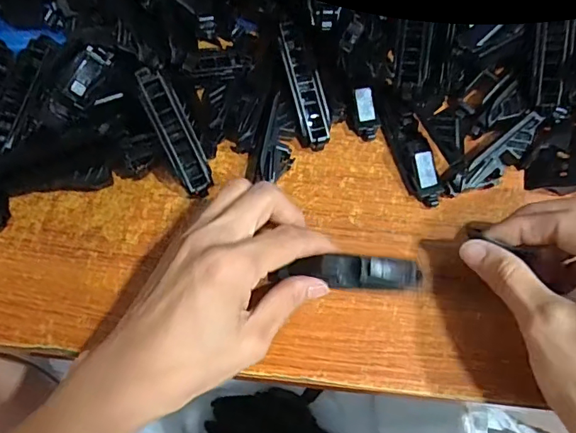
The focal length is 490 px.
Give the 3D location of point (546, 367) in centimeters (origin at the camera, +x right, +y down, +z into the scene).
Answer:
(10.6, 6.2, 20.2)

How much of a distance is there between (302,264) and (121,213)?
11.3cm

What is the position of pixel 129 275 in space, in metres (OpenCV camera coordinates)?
(-0.088, 0.033, 0.275)

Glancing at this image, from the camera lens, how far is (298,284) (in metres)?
0.25

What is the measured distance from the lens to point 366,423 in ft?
2.18

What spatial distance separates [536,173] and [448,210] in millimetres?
60

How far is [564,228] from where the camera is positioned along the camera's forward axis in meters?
0.22

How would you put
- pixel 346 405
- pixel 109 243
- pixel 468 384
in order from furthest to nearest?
pixel 346 405 > pixel 109 243 > pixel 468 384

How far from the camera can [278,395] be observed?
0.70 metres

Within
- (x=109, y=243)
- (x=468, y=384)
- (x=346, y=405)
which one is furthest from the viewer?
(x=346, y=405)

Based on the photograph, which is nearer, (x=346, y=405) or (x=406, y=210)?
(x=406, y=210)

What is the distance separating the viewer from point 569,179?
11.32 inches

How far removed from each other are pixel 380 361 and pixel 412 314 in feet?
0.10

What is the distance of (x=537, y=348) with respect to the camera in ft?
0.67

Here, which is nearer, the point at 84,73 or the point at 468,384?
the point at 468,384

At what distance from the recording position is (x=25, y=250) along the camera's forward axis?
10.99 inches

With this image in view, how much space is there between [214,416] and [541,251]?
59.3 centimetres

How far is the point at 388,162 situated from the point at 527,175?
0.275 feet

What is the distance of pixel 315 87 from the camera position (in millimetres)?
298

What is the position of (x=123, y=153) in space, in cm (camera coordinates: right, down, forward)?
(-9.6, -3.7, 28.7)

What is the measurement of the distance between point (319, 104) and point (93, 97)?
0.13m

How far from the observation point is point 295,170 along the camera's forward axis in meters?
0.30

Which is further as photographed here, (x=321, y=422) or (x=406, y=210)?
(x=321, y=422)
